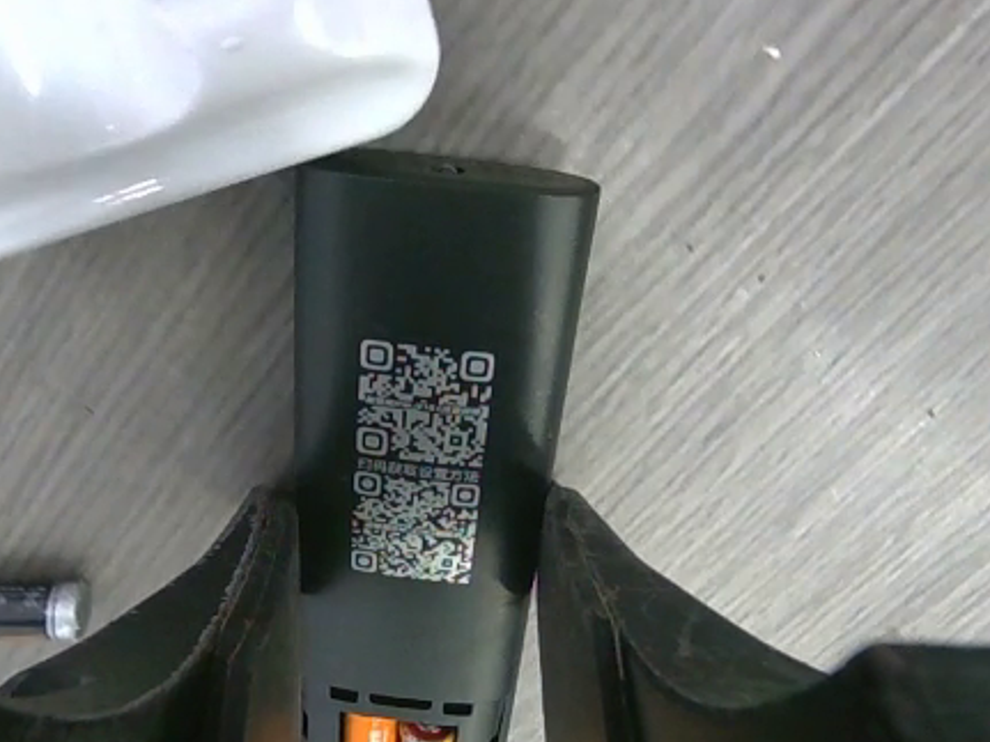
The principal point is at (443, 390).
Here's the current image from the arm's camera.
Compute the position of the barcode label relative to the camera in mm. Axis convention: x forward, y left, z up.
Answer: 123, 3, -1
